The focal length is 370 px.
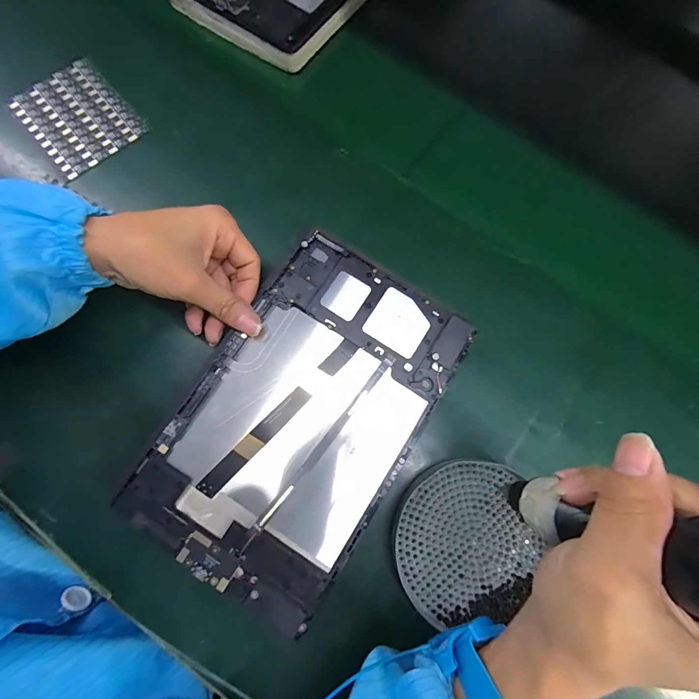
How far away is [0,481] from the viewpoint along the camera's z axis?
265mm

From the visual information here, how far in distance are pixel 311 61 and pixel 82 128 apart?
0.216 meters

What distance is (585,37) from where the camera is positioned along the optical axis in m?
0.756

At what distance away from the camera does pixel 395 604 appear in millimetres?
260

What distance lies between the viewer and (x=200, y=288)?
0.802 ft

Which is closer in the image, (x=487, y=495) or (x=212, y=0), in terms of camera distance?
(x=487, y=495)

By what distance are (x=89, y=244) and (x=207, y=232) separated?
0.222ft

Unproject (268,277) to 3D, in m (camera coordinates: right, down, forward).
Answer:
(-0.061, -0.054, 0.280)

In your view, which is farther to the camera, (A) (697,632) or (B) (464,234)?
(B) (464,234)

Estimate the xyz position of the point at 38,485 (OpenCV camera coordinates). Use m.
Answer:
(-0.224, 0.098, 0.267)

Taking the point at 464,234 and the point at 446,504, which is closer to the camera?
the point at 446,504

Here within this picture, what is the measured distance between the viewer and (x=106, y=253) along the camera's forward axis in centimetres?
22.2

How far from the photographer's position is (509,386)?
295mm

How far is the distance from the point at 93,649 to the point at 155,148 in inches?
14.79

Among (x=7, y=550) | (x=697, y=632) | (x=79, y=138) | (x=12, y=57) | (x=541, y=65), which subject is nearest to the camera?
(x=697, y=632)

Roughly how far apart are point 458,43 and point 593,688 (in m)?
0.987

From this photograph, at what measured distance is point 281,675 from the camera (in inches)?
10.56

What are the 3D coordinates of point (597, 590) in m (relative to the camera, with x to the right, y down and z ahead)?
(0.092, 0.089, 0.137)

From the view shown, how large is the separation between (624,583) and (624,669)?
4.1 cm

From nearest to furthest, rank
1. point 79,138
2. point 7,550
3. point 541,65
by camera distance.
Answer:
1. point 7,550
2. point 79,138
3. point 541,65

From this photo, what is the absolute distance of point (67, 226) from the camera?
0.706ft

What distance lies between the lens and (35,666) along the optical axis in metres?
0.197

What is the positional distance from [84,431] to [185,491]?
0.101 meters
